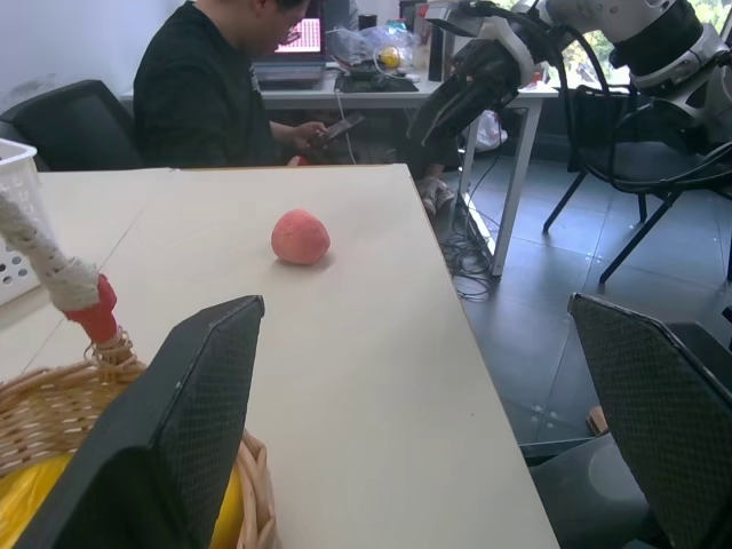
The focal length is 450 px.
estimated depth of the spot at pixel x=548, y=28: 34.6 centimeters
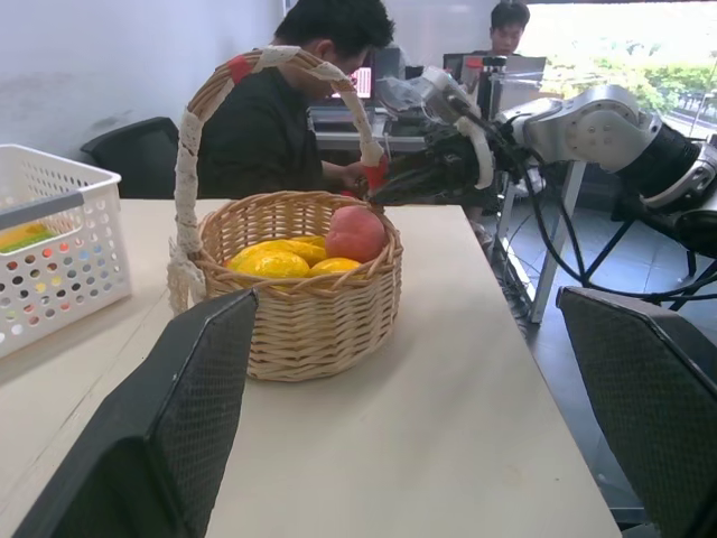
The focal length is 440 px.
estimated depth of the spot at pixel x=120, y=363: 39.2 centimeters
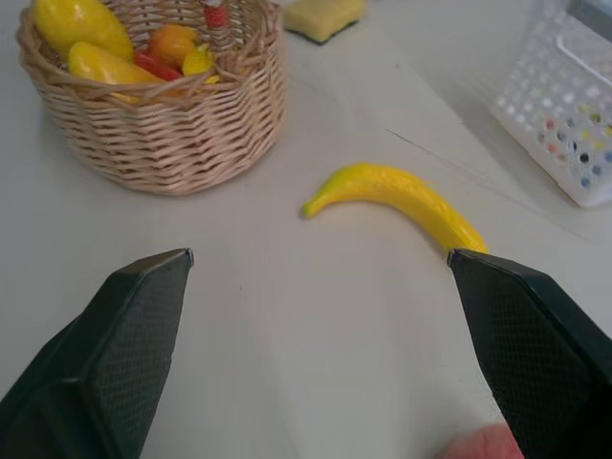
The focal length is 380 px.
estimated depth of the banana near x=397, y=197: 30.4 centimeters
